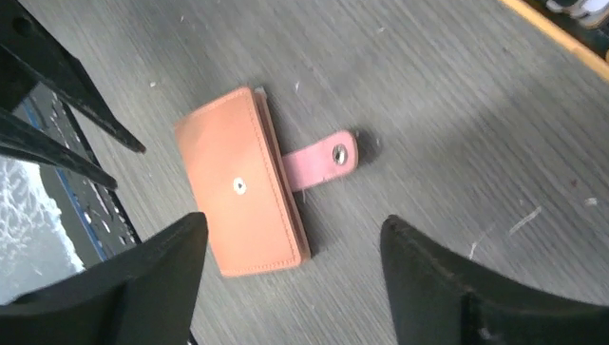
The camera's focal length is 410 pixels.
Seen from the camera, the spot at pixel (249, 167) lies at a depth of 0.233 m.
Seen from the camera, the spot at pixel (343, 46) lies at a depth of 0.205 m.
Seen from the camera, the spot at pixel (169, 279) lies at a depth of 0.102 m.
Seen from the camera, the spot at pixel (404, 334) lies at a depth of 0.112 m.
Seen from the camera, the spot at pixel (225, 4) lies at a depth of 0.246 m.
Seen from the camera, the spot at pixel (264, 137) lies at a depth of 0.226 m.
